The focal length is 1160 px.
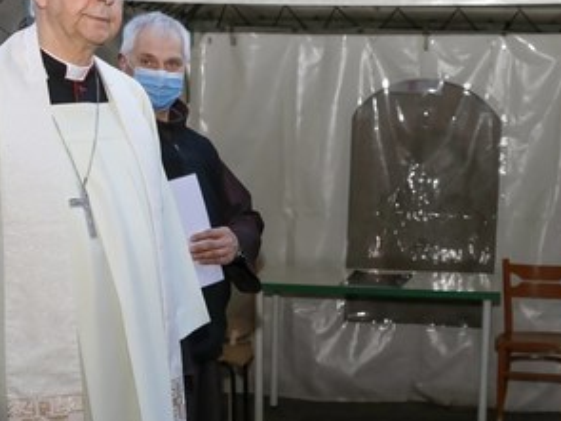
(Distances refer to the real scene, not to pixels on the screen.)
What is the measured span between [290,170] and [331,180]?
26 centimetres

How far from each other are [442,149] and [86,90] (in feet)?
14.7

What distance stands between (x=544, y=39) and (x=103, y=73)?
4.53 metres

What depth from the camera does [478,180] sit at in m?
6.81

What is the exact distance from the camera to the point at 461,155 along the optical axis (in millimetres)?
6827

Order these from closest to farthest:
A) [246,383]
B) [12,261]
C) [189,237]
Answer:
[12,261] → [189,237] → [246,383]

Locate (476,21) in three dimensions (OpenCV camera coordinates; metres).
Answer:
(1.13, -1.09, 6.68)

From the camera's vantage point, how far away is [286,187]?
704cm

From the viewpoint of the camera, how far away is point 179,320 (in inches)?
109

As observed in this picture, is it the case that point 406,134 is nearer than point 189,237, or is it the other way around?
point 189,237

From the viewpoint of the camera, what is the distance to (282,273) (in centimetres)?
664

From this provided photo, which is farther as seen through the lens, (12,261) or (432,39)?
(432,39)

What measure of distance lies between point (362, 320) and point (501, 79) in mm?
1656

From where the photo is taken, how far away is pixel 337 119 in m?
6.97

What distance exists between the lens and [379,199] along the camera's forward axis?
6.94 m

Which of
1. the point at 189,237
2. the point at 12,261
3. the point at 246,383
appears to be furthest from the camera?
the point at 246,383

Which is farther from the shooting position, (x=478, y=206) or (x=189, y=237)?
(x=478, y=206)

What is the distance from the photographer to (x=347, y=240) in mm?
6972

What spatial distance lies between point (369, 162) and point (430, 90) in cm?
56

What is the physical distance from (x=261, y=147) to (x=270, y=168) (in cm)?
14

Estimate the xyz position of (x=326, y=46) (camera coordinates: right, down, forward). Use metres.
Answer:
(0.27, -0.97, 6.93)

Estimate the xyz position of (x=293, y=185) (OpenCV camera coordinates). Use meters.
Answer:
(0.08, -0.15, 7.03)

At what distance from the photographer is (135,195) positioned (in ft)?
8.41
